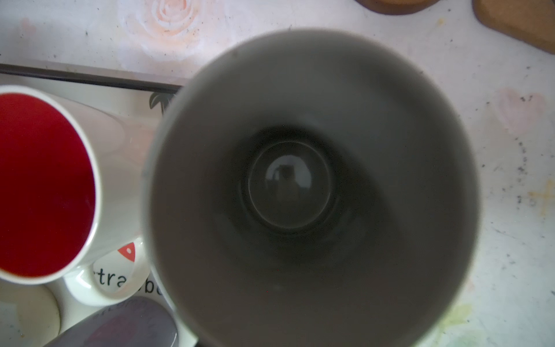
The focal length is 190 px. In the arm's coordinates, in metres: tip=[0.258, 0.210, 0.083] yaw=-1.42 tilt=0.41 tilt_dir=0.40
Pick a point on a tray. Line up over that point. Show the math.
Tray: at (135, 94)
Where the gripper would land: (278, 239)
Gap right in the image ≈ -0.116 m
Gap up in the image ≈ 0.113 m
Image right, in the arm's axes = (cos(yaw), sin(yaw)) = (cos(-1.42), sin(-1.42)) = (0.150, -0.989)
Image up, in the arm's axes = (-sin(yaw), cos(yaw)) = (0.989, 0.150)
Move = gap right × image right + gap up × image up = -0.116 × (0.150, -0.989) + 0.113 × (0.989, 0.150) = (0.094, 0.132) m
Goal = tip + move = (0.258, 0.210) + (0.094, 0.132) = (0.352, 0.342) m
Length of the move = √(0.094² + 0.132²) = 0.162 m
Lined up before moving (within 0.02 m)? 0.162 ≥ 0.02, so no
